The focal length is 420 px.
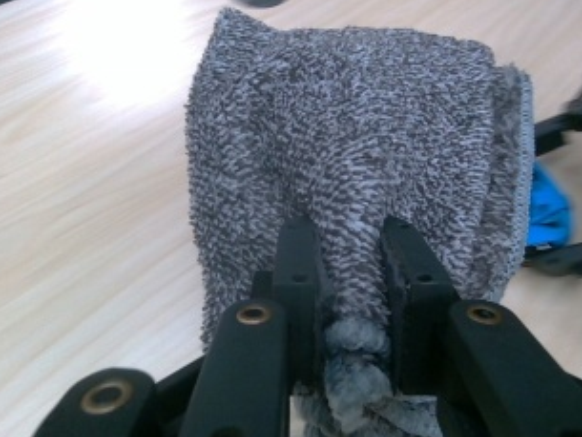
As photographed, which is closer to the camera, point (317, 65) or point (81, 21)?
point (317, 65)

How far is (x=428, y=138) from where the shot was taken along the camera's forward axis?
12.7 centimetres

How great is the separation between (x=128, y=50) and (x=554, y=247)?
28.7 cm

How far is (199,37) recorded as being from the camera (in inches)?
11.53

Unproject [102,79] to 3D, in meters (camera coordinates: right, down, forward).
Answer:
(-0.121, -0.089, 0.269)

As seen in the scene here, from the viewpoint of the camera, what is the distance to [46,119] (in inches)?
9.91

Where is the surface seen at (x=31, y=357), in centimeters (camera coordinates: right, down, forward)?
(-11.8, 6.3, 19.0)

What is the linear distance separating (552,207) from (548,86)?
12.5cm

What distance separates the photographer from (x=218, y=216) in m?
0.14

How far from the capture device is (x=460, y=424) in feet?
0.22

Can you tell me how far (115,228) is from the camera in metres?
0.22

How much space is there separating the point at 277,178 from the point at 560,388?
9.7 centimetres

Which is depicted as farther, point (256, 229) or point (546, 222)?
point (546, 222)

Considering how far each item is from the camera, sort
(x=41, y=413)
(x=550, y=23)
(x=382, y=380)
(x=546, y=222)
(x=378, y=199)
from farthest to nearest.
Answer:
(x=550, y=23) → (x=546, y=222) → (x=41, y=413) → (x=378, y=199) → (x=382, y=380)

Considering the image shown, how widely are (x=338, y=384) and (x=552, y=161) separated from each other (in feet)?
0.84

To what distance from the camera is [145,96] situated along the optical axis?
26.5 cm

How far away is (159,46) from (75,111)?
0.07 meters

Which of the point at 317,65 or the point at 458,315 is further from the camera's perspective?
the point at 317,65

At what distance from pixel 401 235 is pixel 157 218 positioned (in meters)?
0.16

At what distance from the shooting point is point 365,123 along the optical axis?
0.12 metres

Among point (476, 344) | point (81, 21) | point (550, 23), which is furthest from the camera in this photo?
point (550, 23)

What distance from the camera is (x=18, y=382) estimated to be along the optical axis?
0.18 m

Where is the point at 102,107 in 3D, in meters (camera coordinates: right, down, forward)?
(-0.116, -0.068, 0.259)
